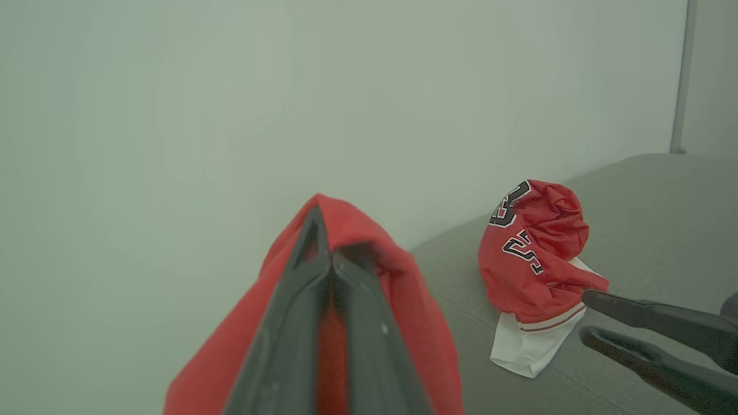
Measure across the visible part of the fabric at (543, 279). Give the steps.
Actual span ≈ 24.8 cm
Edge pixels: (531, 180), (553, 355)
Span in the image = √((553 − 531)² + (355 − 180)²) = 176 px
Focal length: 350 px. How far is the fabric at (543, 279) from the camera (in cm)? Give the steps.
Depth = focal length × actual span ÷ span in the image = 350 × 24.8 ÷ 176 = 49.3 cm
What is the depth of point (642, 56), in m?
1.090
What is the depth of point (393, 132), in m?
0.715
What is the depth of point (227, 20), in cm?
51.1
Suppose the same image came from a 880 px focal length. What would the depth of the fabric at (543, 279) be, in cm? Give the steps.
Depth = focal length × actual span ÷ span in the image = 880 × 24.8 ÷ 176 = 124.0 cm
